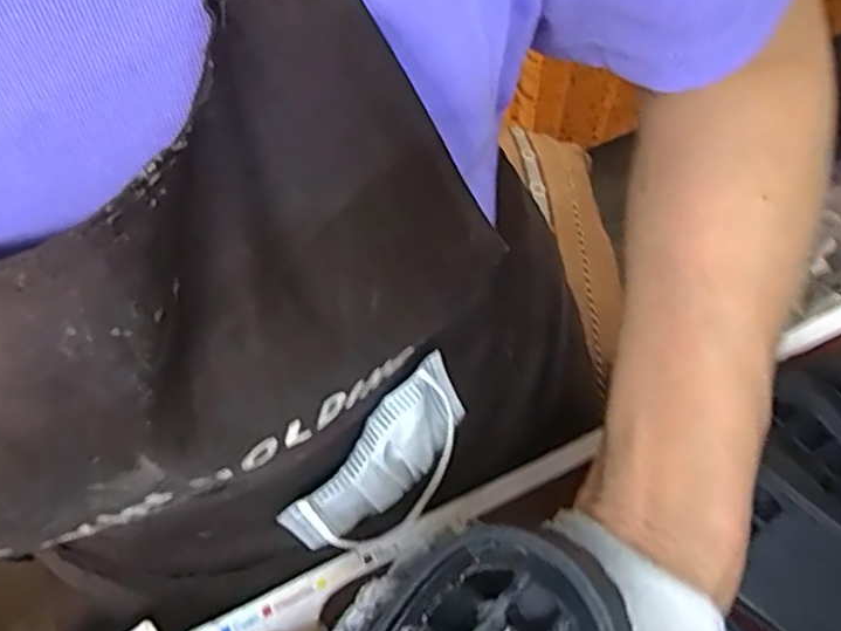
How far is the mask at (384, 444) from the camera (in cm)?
32.5
